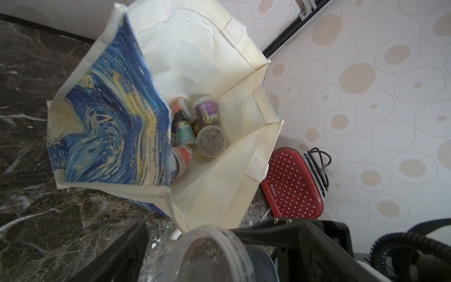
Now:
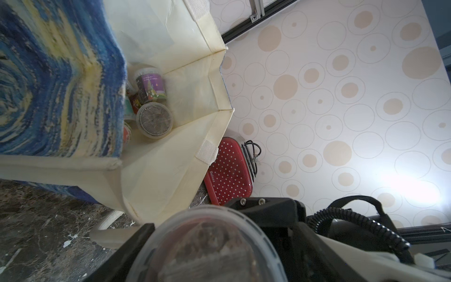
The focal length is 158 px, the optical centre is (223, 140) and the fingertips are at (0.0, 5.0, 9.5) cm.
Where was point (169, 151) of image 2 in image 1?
[222, 170]
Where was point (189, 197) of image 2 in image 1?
[241, 213]
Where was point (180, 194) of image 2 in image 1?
[232, 210]
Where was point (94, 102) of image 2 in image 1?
[153, 144]
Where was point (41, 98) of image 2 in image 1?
[128, 143]
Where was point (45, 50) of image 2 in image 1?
[128, 111]
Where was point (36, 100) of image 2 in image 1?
[126, 144]
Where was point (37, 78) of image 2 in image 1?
[126, 130]
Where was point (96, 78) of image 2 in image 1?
[153, 126]
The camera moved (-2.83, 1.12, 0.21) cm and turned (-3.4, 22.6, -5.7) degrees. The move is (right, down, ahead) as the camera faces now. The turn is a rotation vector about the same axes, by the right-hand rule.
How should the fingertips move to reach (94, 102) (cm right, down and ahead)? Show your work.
Match in image 1: (153, 144)
Lens distortion: small
Without the rotation = (153, 144) rotated by (3.4, -22.6, 5.7) degrees = (57, 121)
Disparity in x = 57 - 94 = -37 px
Pixels from centre = 57 - 223 = -166 px
Depth = (focal length * move right - pixels from centre * move ahead) / disparity = (158 * (-2.83) - (-166) * 0.21) / (-37) = (-447.14 - (-34.86)) / (-37) = -412.28 / (-37) = 11.1 cm
Right of the camera ~ -9.1 cm
Down from the camera ~ -2.5 cm
From the fingertips = (right, down, depth) - fingertips = (-9.1, -2.5, 11.1) - (0.0, 5.0, 9.5) = (-9.1, -7.5, 1.6) cm
Is that point where the fingertips would close? no
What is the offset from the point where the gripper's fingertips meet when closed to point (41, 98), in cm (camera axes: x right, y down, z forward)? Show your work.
Match in image 1: (128, 143)
Lens distortion: small
Without the rotation = (128, 143) rotated by (3.4, -22.6, 5.7) degrees = (9, 115)
Disparity in x = 9 - 41 = -32 px
Pixels from centre = 9 - 223 = -214 px
Depth = (focal length * move right - pixels from centre * move ahead) / disparity = (158 * (-2.83) - (-214) * 0.21) / (-32) = (-447.14 - (-44.94)) / (-32) = -402.2 / (-32) = 12.6 cm
Right of the camera ~ -14.6 cm
Down from the camera ~ -3.2 cm
From the fingertips = (right, down, depth) - fingertips = (-14.6, -3.2, 12.6) - (0.0, 5.0, 9.5) = (-14.6, -8.2, 3.1) cm
Is that point where the fingertips would close? no
